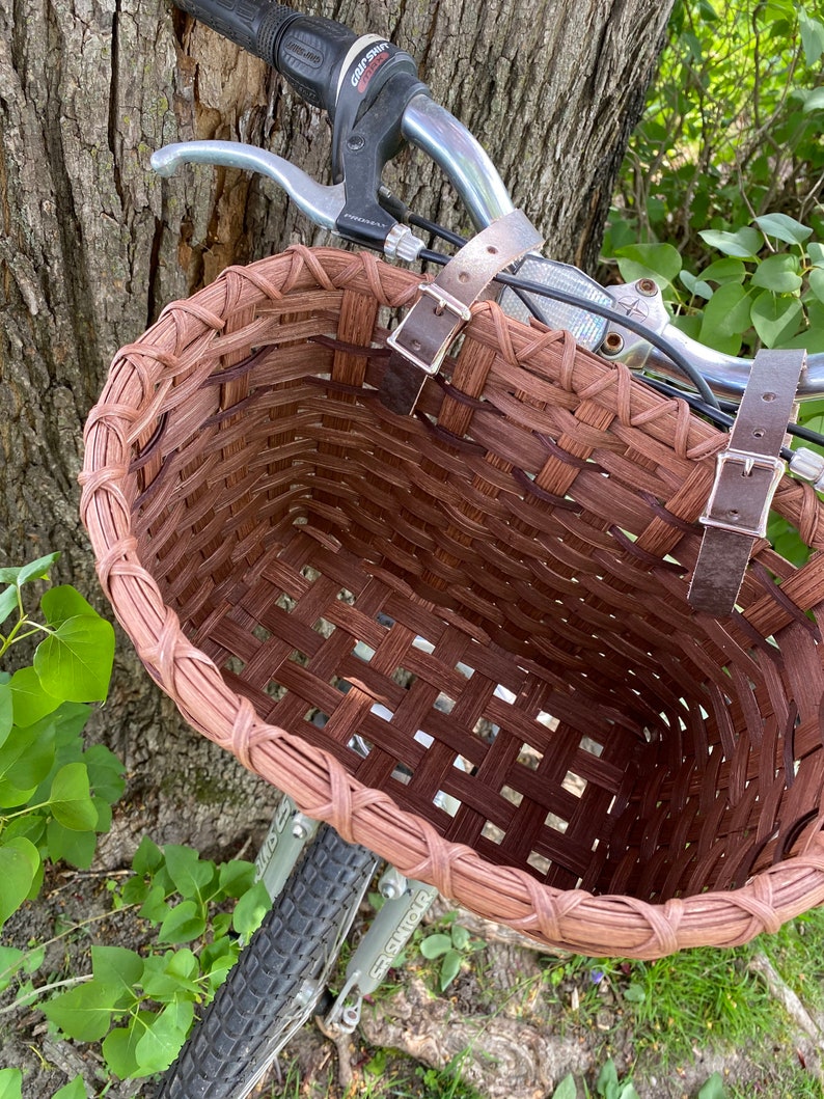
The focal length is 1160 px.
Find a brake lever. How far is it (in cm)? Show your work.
Position in the image: (284, 179)
Edge pixels: (164, 145), (423, 244)
Span in pixels = √((423 − 164)² + (244 − 145)²) = 277 px
True span ≈ 13.1 cm
Distance from the camera = focal length × true span ÷ span in pixels = 1160 × 13.1 ÷ 277 = 54.9 cm
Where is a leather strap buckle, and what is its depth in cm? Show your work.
Position in the image: (745, 481)
Edge pixels: (708, 612), (783, 351)
Span in pixels = √((783 − 708)² + (612 − 351)²) = 272 px
True span ≈ 12.6 cm
Distance from the camera = focal length × true span ÷ span in pixels = 1160 × 12.6 ÷ 272 = 53.7 cm
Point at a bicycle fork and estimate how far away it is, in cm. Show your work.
Position in the image: (376, 935)
Edge pixels: (281, 801), (382, 980)
Span in pixels = √((382 − 281)² + (980 − 801)²) = 206 px
True span ≈ 13.2 cm
Distance from the camera = focal length × true span ÷ span in pixels = 1160 × 13.2 ÷ 206 = 74.3 cm
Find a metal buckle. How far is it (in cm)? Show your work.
Position in the image: (439, 310)
Edge pixels: (410, 361), (451, 295)
Span in pixels = √((451 − 410)² + (361 − 295)²) = 78 px
True span ≈ 3.8 cm
Distance from the camera = focal length × true span ÷ span in pixels = 1160 × 3.8 ÷ 78 = 56.5 cm
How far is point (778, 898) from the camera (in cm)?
42.8
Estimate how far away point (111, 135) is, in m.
0.607
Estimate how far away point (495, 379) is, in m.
0.599
